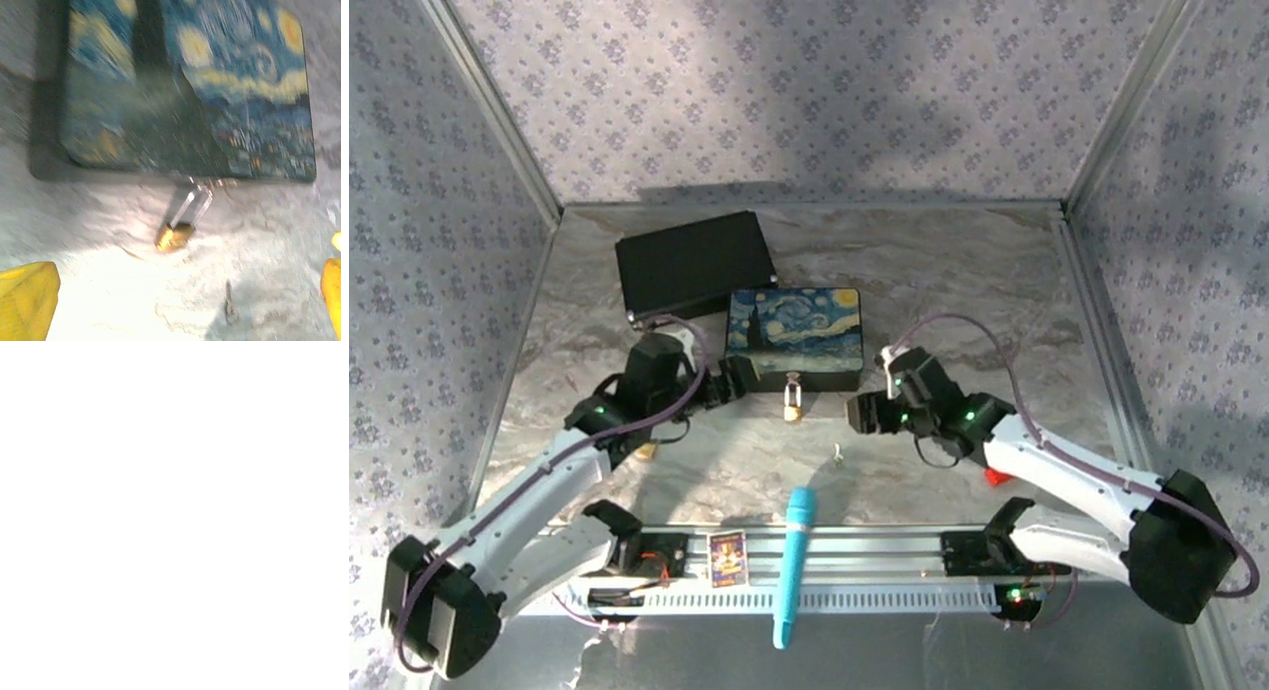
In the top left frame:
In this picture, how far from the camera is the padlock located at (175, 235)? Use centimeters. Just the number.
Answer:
23.8
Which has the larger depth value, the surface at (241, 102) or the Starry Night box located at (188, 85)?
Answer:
surface at (241, 102)
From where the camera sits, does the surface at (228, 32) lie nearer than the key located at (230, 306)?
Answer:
yep
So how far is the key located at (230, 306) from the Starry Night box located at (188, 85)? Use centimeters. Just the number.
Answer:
23.7
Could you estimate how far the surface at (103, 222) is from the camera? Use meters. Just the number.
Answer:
0.226
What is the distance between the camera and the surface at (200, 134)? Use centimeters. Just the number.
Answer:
18.4
